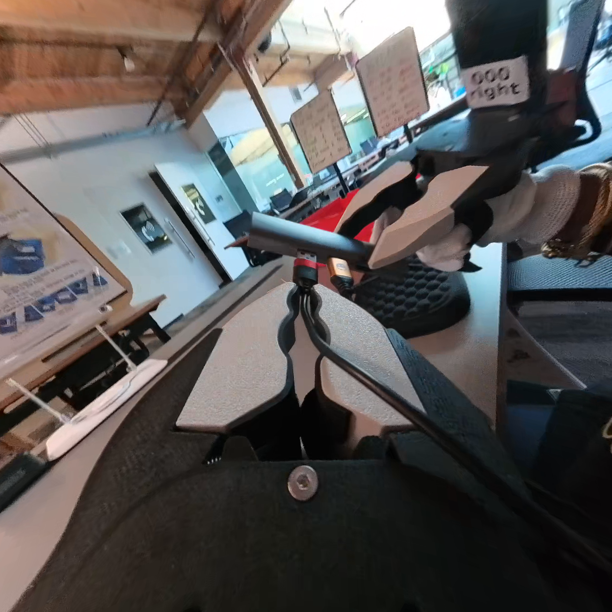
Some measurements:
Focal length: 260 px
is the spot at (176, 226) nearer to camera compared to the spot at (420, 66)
No
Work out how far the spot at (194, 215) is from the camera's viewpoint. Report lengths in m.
4.97 meters
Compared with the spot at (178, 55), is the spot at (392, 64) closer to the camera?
Yes
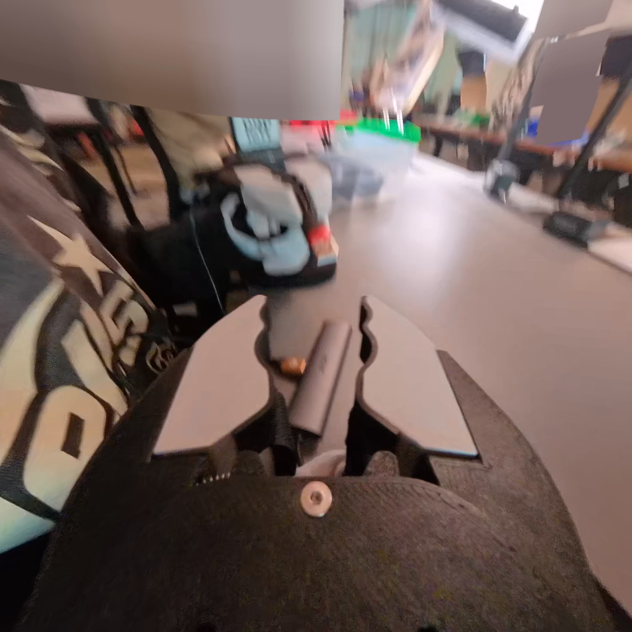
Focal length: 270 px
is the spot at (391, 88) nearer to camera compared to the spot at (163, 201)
Yes
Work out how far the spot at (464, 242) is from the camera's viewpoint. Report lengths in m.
0.45 meters
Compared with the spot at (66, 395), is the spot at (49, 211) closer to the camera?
No
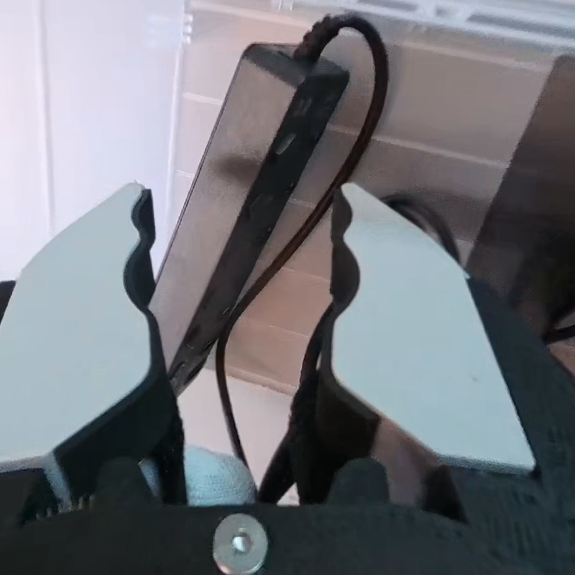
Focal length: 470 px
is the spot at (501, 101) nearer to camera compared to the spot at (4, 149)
Yes
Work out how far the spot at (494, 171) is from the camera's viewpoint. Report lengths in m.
0.18 meters
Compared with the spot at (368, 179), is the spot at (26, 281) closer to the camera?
Yes
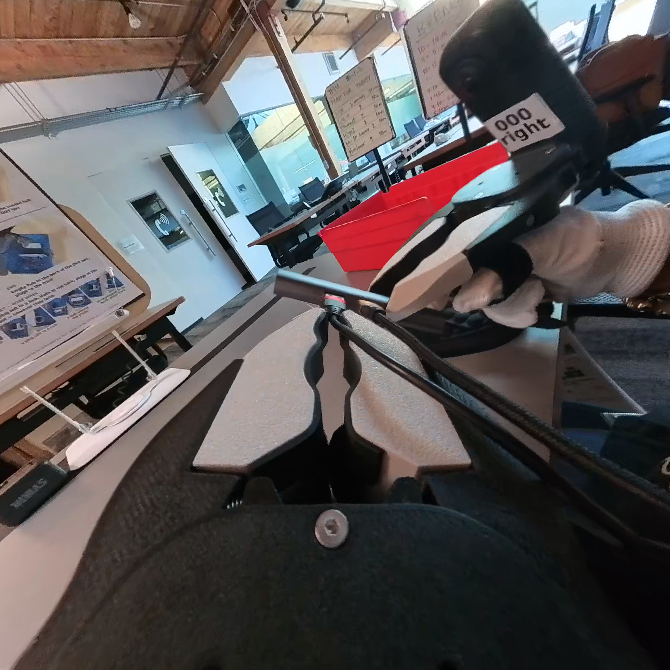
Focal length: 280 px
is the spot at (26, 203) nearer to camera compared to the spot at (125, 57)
Yes
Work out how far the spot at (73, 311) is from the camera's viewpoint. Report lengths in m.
0.47 meters
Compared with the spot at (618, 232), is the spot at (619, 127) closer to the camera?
No
